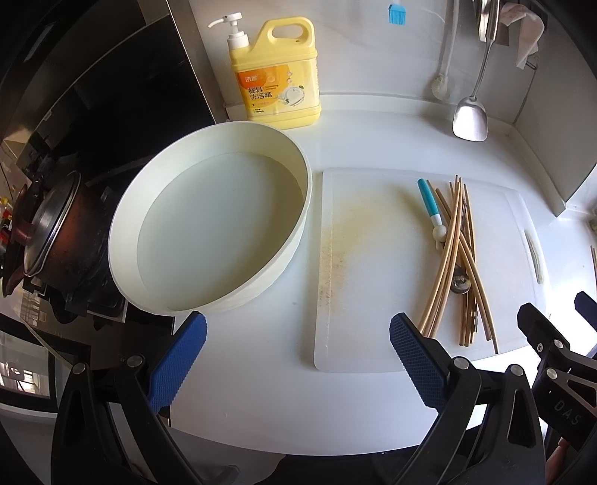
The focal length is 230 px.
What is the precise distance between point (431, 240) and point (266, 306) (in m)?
0.220

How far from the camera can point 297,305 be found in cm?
25.2

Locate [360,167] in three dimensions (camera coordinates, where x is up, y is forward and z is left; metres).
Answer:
(0.128, 0.333, -0.096)

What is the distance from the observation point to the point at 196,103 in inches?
13.03

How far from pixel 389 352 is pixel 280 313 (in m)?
0.128

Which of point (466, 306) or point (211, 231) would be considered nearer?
point (466, 306)

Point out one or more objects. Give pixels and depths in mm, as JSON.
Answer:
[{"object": "board", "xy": [366, 269], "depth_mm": 252}, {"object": "stove", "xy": [111, 300], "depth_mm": 278}, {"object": "white basin", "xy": [209, 231], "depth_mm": 284}]

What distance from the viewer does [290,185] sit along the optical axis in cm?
30.3

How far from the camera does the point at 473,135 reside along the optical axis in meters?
0.334

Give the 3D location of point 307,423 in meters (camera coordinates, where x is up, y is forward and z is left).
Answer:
(-0.184, 0.192, -0.009)

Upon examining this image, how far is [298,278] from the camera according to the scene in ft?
0.871

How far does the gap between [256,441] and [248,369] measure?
9.1 centimetres

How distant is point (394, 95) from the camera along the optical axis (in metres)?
0.374

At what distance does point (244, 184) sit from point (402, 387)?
0.326m

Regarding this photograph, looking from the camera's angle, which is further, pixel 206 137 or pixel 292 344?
pixel 206 137

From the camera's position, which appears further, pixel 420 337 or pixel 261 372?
pixel 261 372

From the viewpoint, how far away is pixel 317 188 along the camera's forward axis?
1.055 ft

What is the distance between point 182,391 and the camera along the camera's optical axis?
21.8 cm
